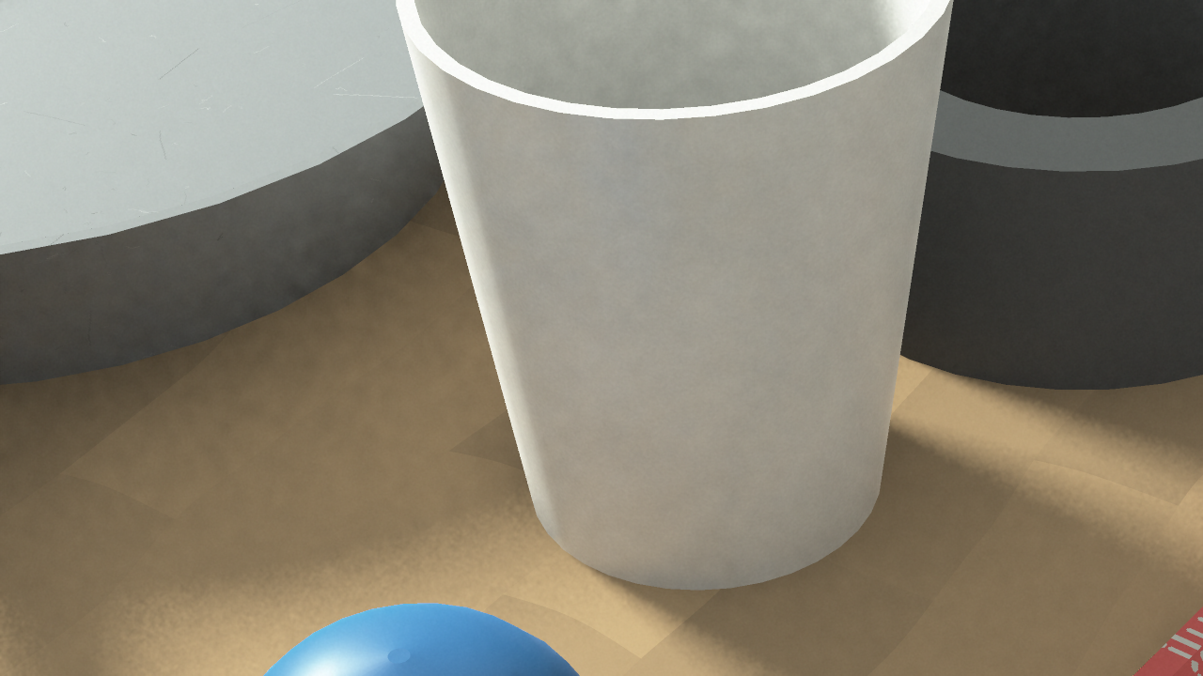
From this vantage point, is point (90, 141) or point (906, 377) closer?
point (906, 377)

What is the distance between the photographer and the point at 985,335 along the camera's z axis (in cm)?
56.3

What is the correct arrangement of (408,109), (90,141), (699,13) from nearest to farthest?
(699,13)
(408,109)
(90,141)

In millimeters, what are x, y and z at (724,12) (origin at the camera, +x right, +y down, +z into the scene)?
(22, -58, 538)

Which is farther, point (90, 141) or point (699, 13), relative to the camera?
point (90, 141)

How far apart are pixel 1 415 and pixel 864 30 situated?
0.600 feet

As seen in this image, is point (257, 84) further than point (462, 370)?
Yes

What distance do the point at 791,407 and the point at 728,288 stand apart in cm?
3.1

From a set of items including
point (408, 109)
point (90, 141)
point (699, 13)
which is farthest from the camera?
point (90, 141)

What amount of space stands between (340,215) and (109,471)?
2.67 inches

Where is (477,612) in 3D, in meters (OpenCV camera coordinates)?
(-0.018, 0.040, 0.440)

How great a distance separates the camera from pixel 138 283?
566mm

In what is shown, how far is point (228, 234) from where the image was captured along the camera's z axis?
1.853ft

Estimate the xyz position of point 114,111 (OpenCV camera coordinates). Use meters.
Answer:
(-0.106, -0.050, 0.664)

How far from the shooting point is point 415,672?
16.54 inches

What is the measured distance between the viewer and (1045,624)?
0.511 metres

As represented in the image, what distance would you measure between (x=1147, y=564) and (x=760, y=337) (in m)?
0.087

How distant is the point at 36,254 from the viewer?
54.7 centimetres

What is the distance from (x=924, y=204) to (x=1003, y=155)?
19mm

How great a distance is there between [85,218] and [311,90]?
64 millimetres

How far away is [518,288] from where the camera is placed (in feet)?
1.615

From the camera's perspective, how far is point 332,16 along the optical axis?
2.270ft

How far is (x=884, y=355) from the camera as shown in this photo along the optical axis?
512mm
